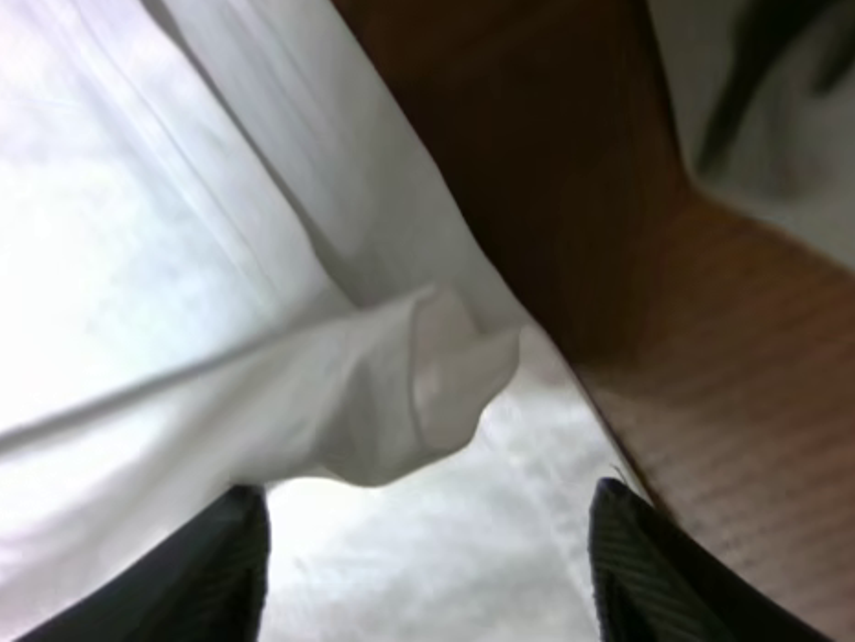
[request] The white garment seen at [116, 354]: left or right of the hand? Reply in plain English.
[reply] The white garment seen at [116, 354] is positioned to the gripper's left.
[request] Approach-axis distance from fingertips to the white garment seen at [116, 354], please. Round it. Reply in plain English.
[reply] The gripper's remaining advance to be level with the white garment seen at [116, 354] is 5 centimeters.
